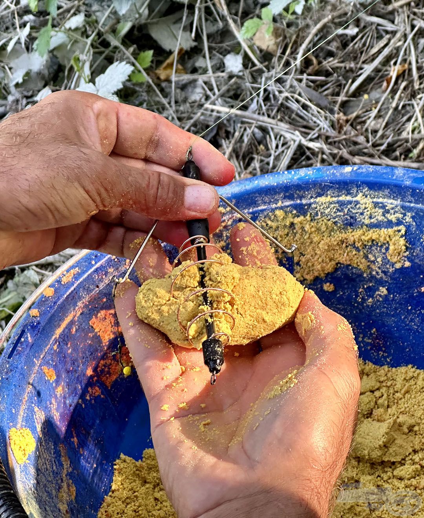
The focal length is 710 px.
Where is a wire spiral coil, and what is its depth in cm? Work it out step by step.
Location: (201, 291)
Edge pixels: (192, 237), (211, 337)
Size in pixels = √((211 − 192)² + (337 − 237)²) = 102 px
Physical size ≈ 5.9 cm
Distance = focal length × physical size / size in pixels = 710 × 5.9 / 102 = 41.1 cm
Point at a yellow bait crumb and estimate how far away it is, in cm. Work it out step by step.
Location: (246, 301)
Edge pixels: (136, 306), (302, 295)
Size in pixels = √((302 − 136)² + (306 − 295)²) = 166 px
Physical size ≈ 9.7 cm
Distance = focal length × physical size / size in pixels = 710 × 9.7 / 166 = 41.5 cm
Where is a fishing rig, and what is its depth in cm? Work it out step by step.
Location: (203, 289)
Edge pixels: (191, 148), (212, 382)
Size in pixels = √((212 − 191)² + (382 − 148)²) = 235 px
Physical size ≈ 13.6 cm
Distance = focal length × physical size / size in pixels = 710 × 13.6 / 235 = 41.1 cm
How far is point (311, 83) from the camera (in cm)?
61.0
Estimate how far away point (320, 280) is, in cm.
48.7
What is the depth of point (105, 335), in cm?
47.0
